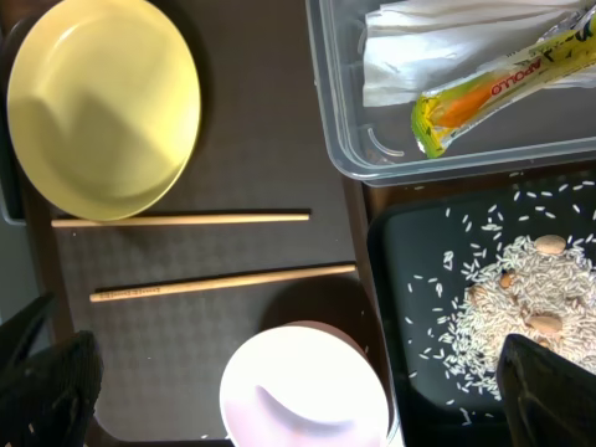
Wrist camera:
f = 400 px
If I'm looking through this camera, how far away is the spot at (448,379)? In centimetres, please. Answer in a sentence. The spot at (448,379) has a depth from the camera of 30.1 centimeters.
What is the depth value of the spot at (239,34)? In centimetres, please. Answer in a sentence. The distance between the lens and the spot at (239,34) is 31.3 centimeters.
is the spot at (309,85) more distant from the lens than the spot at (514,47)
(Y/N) Y
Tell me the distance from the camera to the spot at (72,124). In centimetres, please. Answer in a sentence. Looking through the camera, the spot at (72,124) is about 35.3 centimeters away.
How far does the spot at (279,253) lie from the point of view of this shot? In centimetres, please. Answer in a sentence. From the look of it, the spot at (279,253) is 32.1 centimeters from the camera.
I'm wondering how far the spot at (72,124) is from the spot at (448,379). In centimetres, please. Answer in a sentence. The real-world distance between the spot at (448,379) and the spot at (72,124) is approximately 37.7 centimeters.
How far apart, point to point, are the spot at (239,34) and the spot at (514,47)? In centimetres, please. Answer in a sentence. From the spot at (239,34) to the spot at (514,47) it is 19.6 centimeters.
